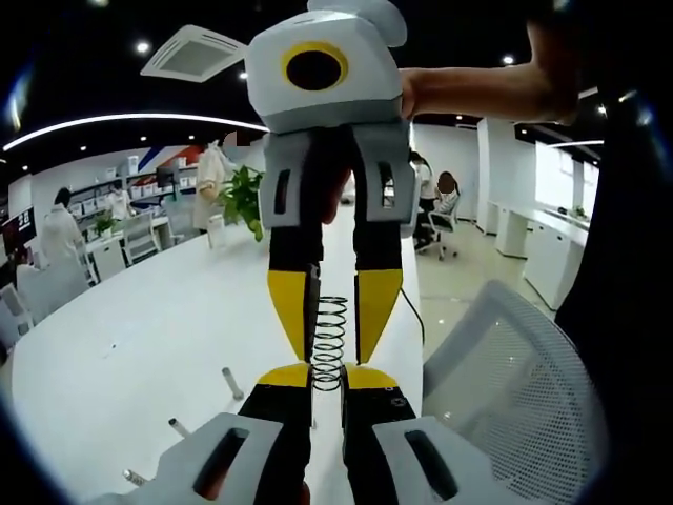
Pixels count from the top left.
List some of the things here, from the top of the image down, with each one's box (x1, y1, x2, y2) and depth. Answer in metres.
green potted plant: [218, 165, 263, 242], 0.700 m
white office chair: [419, 196, 461, 261], 2.717 m
white office chair: [162, 199, 199, 245], 2.080 m
white cabinet: [495, 207, 529, 258], 2.623 m
metal cylinder: [222, 367, 244, 401], 0.247 m

